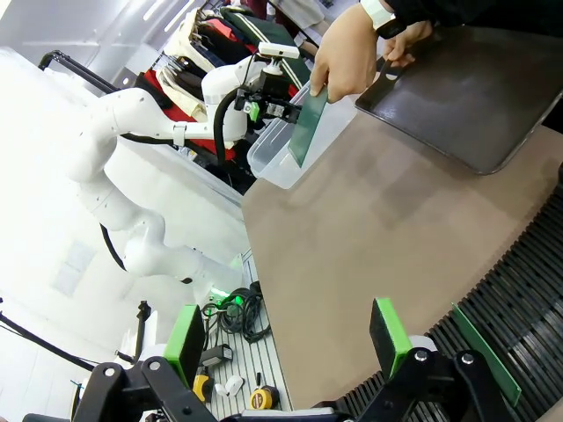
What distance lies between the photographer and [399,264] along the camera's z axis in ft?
1.507

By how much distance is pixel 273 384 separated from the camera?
0.705 meters

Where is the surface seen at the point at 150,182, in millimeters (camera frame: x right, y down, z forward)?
(-840, -224, 1917)

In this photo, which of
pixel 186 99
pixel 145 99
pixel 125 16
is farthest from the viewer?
pixel 125 16

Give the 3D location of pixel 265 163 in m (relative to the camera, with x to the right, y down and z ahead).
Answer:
(-0.049, -0.160, 0.928)

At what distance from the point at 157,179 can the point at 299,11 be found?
85.94 inches

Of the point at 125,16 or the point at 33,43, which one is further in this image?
the point at 125,16

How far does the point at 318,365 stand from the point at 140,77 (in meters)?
2.118

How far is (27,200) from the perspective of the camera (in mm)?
1670

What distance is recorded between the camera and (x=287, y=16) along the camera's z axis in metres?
2.785

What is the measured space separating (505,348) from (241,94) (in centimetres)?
58.7

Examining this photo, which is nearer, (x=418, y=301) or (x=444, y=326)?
(x=444, y=326)

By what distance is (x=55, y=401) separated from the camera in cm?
152.6

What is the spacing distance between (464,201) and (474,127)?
0.113m

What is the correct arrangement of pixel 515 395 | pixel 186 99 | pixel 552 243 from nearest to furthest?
pixel 515 395
pixel 552 243
pixel 186 99

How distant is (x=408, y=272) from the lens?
1.438 ft

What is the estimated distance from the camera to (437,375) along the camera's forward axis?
91mm

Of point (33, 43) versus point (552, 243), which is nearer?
point (552, 243)

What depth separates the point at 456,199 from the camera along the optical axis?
0.432 metres

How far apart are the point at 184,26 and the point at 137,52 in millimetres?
4279

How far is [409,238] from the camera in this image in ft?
1.542

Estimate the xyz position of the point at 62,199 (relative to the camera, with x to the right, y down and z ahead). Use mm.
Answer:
(-1464, -121, 1762)

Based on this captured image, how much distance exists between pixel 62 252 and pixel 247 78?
212.6 cm
